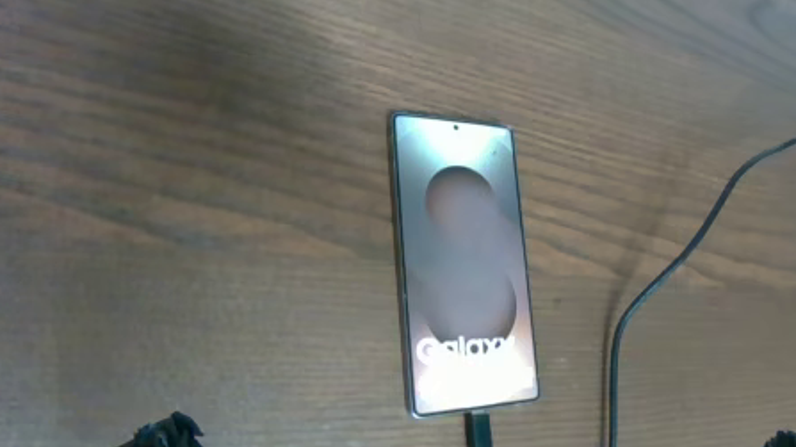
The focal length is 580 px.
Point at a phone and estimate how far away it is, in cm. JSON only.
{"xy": [458, 214], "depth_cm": 32.6}
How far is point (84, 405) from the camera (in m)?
0.228
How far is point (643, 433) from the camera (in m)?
0.370
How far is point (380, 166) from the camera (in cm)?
31.3
